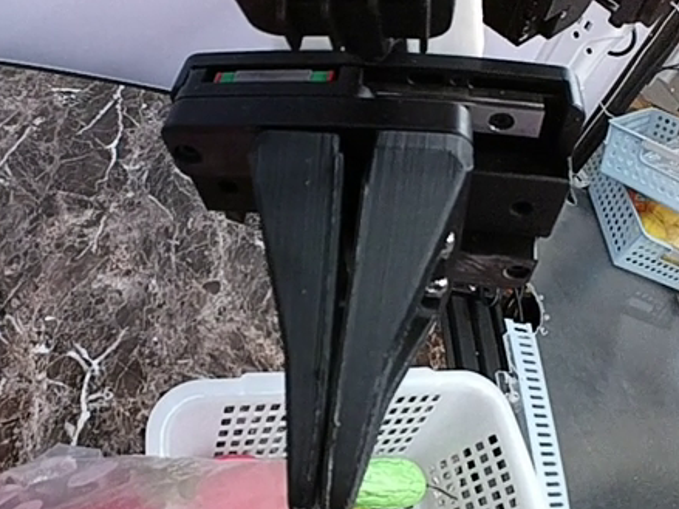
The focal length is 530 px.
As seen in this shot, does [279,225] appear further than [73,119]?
No

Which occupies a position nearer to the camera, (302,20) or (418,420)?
(302,20)

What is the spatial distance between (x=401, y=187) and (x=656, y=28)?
2.506 ft

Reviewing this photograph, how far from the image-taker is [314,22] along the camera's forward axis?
7.9cm

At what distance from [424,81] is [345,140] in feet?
0.088

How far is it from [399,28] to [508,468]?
35.4 centimetres

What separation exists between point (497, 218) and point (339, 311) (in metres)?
0.058

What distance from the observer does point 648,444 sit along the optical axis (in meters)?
0.548

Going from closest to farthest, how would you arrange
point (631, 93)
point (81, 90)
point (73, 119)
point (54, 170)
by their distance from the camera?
point (54, 170), point (73, 119), point (81, 90), point (631, 93)

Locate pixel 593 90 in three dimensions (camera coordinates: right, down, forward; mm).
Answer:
(391, -251, 727)

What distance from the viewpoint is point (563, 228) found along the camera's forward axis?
76.1 centimetres

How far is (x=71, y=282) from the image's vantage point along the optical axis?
0.436 meters

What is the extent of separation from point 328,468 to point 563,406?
52.5 cm

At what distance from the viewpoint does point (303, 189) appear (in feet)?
0.348

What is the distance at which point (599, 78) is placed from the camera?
71.1cm

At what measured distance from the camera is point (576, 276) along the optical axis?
69.7 centimetres

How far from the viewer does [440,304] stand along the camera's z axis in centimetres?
14.0

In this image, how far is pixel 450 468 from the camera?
0.397 metres

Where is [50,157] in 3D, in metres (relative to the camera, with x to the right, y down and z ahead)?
(-0.317, -0.109, 0.518)

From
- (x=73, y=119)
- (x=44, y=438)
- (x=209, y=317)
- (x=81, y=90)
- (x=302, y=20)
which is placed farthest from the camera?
(x=81, y=90)

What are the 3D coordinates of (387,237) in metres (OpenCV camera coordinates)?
(0.009, -0.003, 0.101)

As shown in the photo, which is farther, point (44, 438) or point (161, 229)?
point (161, 229)

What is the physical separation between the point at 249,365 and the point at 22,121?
1.306 ft
